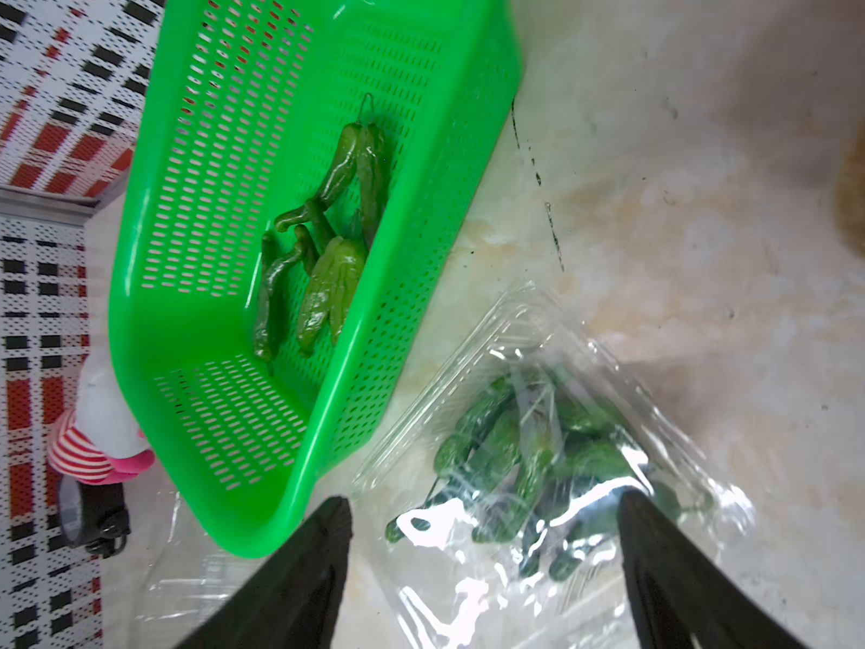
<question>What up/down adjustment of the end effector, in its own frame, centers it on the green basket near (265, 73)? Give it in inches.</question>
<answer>4.9 up</answer>
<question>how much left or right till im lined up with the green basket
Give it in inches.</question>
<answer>7.0 to the left</answer>
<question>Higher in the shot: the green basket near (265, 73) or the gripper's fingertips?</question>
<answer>the green basket near (265, 73)</answer>
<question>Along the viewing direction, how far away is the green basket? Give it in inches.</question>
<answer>11.8</answer>
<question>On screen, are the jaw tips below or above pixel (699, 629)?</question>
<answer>above</answer>
